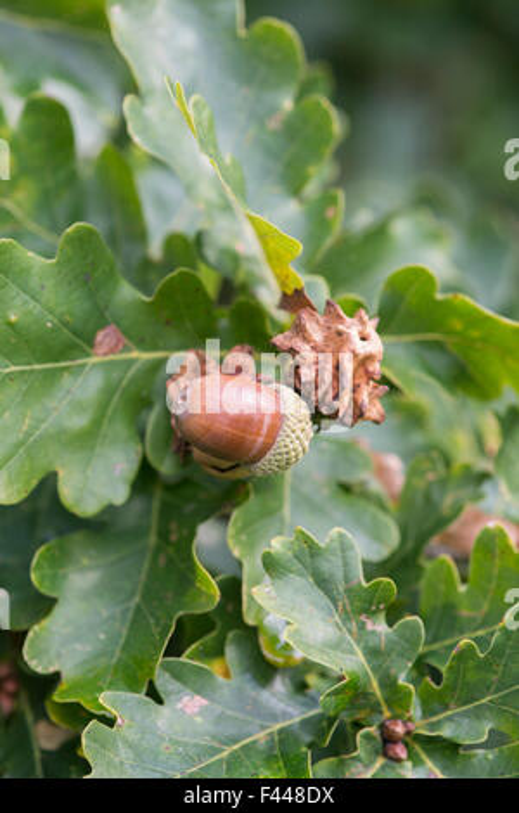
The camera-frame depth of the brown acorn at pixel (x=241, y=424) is 24 centimetres.
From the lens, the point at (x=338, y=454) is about 28 centimetres away.
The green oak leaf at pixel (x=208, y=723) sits 25 centimetres from the camera.
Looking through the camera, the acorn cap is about 24 centimetres away.
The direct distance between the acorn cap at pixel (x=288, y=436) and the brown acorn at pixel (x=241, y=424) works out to 1 centimetre.
